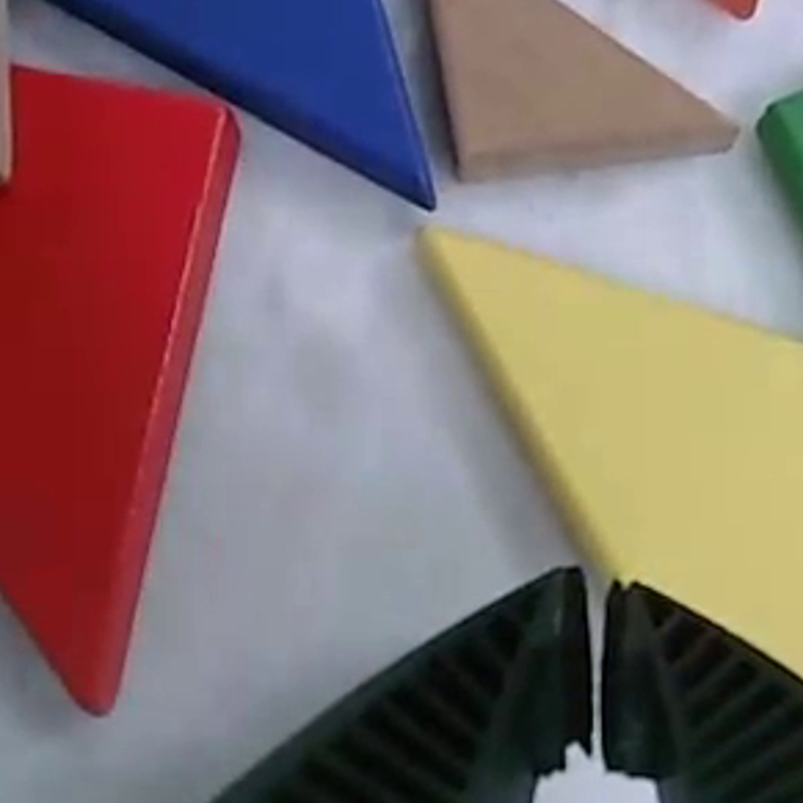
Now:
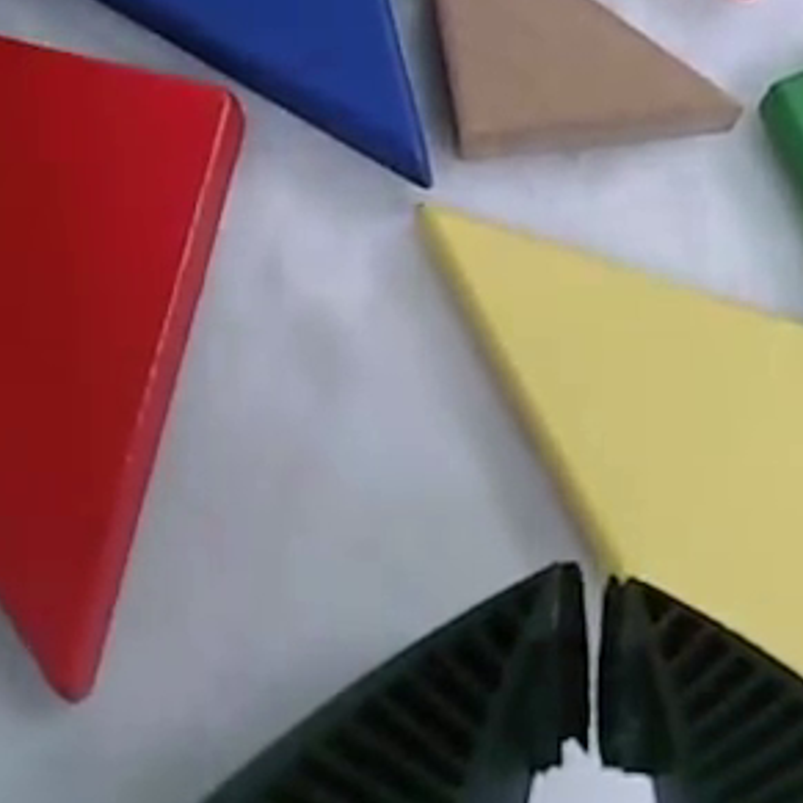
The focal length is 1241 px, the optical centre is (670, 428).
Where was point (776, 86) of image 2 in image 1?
[773, 107]
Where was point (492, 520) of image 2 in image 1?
[493, 534]
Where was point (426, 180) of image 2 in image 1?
[429, 203]
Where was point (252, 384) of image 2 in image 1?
[255, 405]
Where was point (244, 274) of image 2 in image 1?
[246, 296]
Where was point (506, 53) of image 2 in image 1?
[504, 75]
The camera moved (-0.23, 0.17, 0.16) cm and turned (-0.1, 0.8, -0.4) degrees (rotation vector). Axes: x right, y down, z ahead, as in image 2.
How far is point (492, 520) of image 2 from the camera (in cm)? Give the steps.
Same point in image 1: (493, 534)
Lens distortion: small
With the camera's turn undone = (493, 534) rotated by (0.1, -0.8, 0.4) degrees = (475, 531)
Parallax in x = 475 - 492 = -17 px
Pixels from centre = 475 - 670 = -195 px
Depth = (focal length · move right - pixels from centre · move ahead) / parallax = (1241 · (-0.23) - (-195) · 0.16) / (-17) = (-285.43 - (-31.2)) / (-17) = -254.23 / (-17) = 15.0 cm
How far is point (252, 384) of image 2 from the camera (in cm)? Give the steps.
Same point in image 1: (255, 405)
Lens distortion: small
With the camera's turn undone = (255, 405) rotated by (0.1, -0.8, 0.4) degrees = (236, 400)
Parallax in x = 236 - 252 = -16 px
Pixels from centre = 236 - 670 = -434 px
Depth = (focal length · move right - pixels from centre · move ahead) / parallax = (1241 · (-0.23) - (-434) · 0.16) / (-16) = (-285.43 - (-69.44)) / (-16) = -215.99 / (-16) = 13.5 cm
